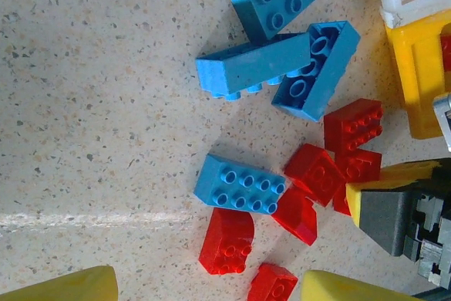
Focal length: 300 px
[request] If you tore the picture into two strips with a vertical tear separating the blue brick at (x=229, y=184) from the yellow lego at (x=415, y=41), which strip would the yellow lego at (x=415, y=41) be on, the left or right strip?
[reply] Right.
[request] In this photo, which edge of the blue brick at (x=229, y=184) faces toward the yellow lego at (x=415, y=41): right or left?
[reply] Right.
